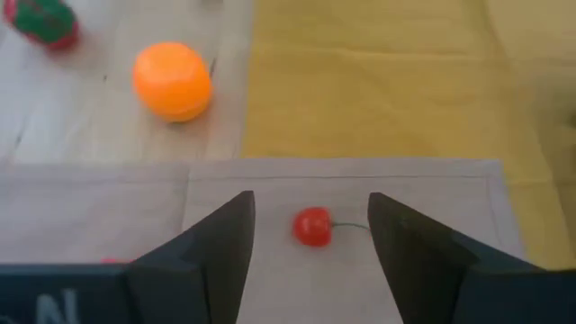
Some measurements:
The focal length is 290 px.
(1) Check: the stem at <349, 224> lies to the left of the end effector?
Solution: No.
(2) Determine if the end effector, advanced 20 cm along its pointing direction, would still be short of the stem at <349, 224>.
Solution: No.
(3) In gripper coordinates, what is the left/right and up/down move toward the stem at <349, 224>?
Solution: Right by 3.3 cm, then down by 5.8 cm.
